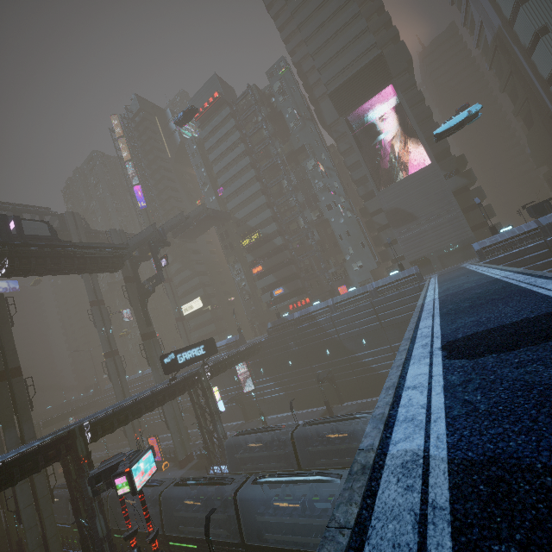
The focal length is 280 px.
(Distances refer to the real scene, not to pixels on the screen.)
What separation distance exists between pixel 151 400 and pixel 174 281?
47.2m

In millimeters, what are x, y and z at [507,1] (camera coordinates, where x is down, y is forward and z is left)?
(-43483, 43688, -36657)

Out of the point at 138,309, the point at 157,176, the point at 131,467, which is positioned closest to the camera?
the point at 131,467

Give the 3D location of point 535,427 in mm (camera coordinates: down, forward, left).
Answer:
(1626, 2965, -2784)

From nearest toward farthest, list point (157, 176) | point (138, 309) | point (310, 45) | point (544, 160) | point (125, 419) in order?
point (125, 419) < point (138, 309) < point (310, 45) < point (544, 160) < point (157, 176)

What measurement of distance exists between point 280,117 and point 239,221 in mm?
22856

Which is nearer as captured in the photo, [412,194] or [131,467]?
[131,467]

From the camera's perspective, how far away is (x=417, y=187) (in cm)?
4225

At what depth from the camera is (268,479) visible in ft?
56.8

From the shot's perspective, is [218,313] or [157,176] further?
[157,176]

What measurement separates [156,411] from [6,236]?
4706 centimetres

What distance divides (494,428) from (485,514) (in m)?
1.28

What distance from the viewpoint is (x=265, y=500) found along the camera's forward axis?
60.7ft

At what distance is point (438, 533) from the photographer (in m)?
2.23

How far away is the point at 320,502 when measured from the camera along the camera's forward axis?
16375 millimetres

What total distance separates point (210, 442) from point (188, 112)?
46.7 m

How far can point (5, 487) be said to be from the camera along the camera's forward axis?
18.3m

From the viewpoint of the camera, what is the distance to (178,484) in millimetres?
21688

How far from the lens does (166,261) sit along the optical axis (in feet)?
128

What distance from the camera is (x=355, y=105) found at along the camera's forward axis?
45.9m

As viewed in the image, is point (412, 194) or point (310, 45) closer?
point (412, 194)

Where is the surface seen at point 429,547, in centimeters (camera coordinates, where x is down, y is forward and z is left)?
(211, 215, -120)

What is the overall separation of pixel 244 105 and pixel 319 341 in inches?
2018
